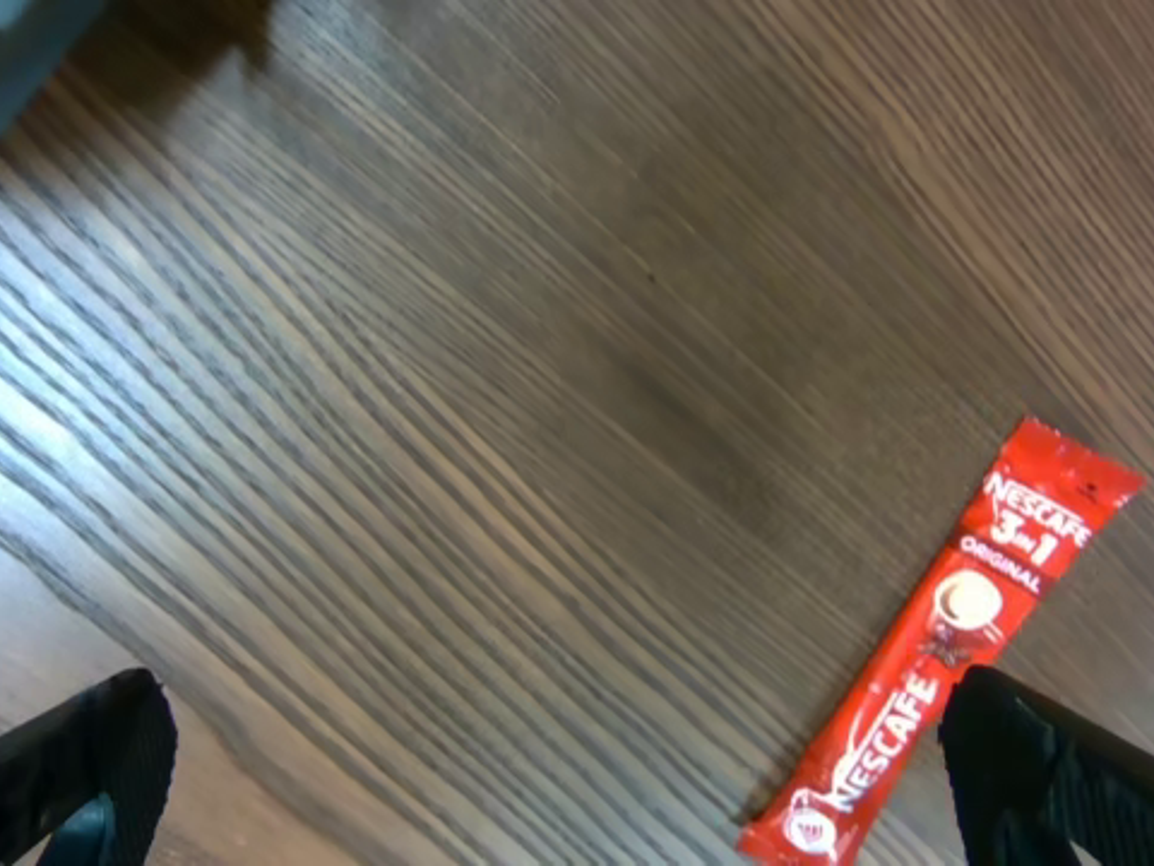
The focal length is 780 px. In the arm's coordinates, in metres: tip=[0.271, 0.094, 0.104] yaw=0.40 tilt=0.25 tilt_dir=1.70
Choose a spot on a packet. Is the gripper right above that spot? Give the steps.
Packet: pixel (1054, 491)
Going straight down, the gripper lands at: (530, 462)
Offset right in the image ≈ 0.145 m
Offset up in the image ≈ -0.007 m
Image right, in the arm's axes = (cos(yaw), sin(yaw)) = (cos(0.40), sin(0.40)) = (0.921, 0.389)
Image up, in the arm's axes = (-sin(yaw), cos(yaw)) = (-0.389, 0.921)
Move = offset right × image right + offset up × image up = 0.145 × (0.921, 0.389) + (-0.007) × (-0.389, 0.921) = (0.136, 0.050) m
Target = tip + move = (0.271, 0.094) + (0.136, 0.050) = (0.407, 0.144) m
Distance to move = √(0.136² + 0.050²) = 0.145 m
Lined up (within 0.02 m)? 0.145 ≥ 0.02, so no
